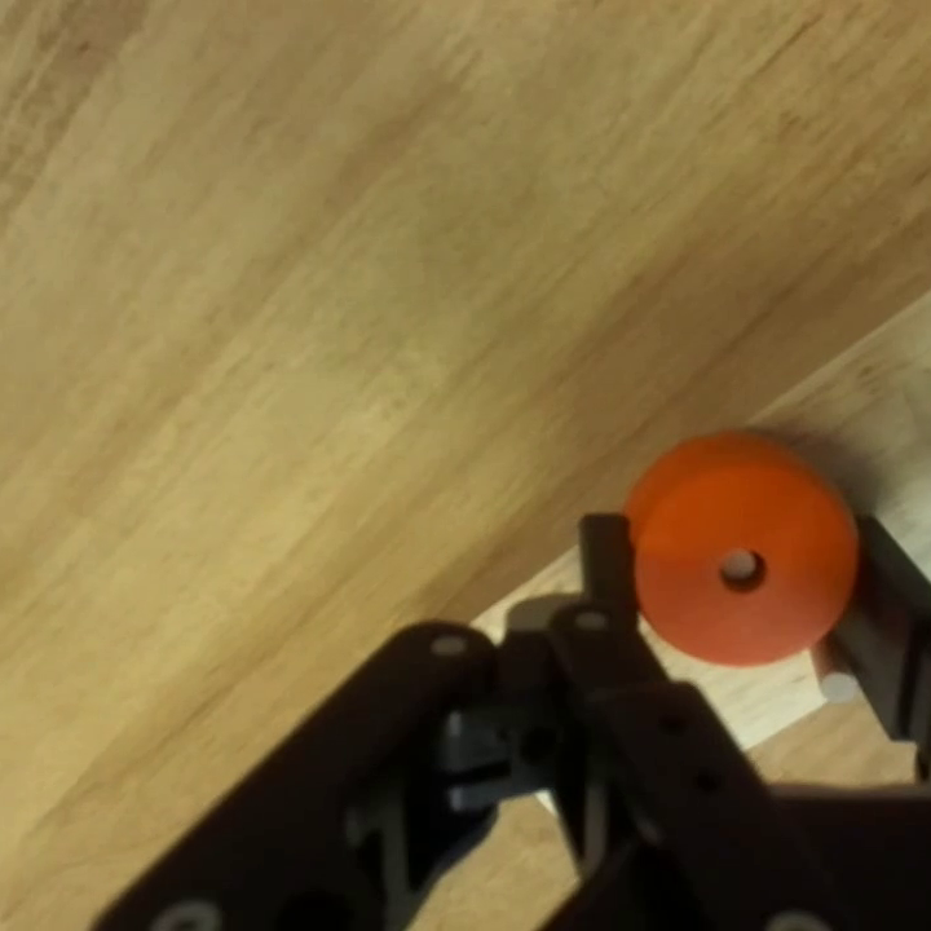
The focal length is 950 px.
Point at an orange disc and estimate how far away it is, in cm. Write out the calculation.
Location: (745, 532)
Edge pixels: (727, 433), (762, 663)
Size in pixels = sqrt((762 - 727)^2 + (663 - 433)^2) = 233 px
Real size ≈ 3.8 cm
Depth = focal length * real size / size in pixels = 950 * 3.8 / 233 = 15.5 cm
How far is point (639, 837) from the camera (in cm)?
8.6
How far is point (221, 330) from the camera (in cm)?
18.3
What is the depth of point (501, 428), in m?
0.182
